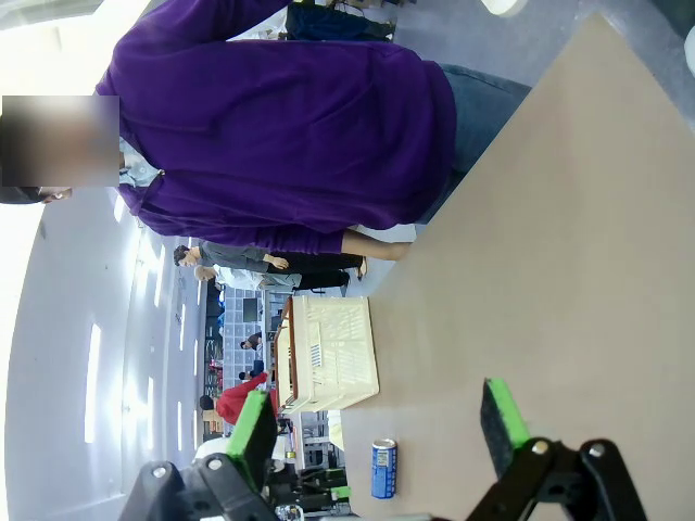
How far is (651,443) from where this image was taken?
0.800 ft

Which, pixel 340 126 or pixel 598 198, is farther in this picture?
pixel 340 126

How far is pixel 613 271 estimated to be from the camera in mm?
313

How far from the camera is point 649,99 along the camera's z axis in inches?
9.66

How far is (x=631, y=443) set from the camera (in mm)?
267

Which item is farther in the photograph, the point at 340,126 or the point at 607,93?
the point at 340,126

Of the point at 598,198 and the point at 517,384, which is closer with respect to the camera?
the point at 598,198

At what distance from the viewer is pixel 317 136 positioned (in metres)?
0.59

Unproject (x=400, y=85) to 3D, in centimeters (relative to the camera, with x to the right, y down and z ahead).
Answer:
(10.0, -31.1, 60.2)

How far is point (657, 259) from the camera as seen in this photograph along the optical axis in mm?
260

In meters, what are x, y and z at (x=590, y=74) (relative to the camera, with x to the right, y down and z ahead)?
(0.257, -0.203, 0.312)

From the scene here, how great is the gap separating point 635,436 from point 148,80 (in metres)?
0.75

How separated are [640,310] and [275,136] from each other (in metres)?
0.53

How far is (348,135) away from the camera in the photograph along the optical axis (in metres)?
0.61

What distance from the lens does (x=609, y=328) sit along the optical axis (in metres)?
0.32

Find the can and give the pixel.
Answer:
[383, 470]

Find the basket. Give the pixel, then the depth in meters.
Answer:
[326,353], 0.859 meters

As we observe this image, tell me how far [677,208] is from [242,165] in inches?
22.76
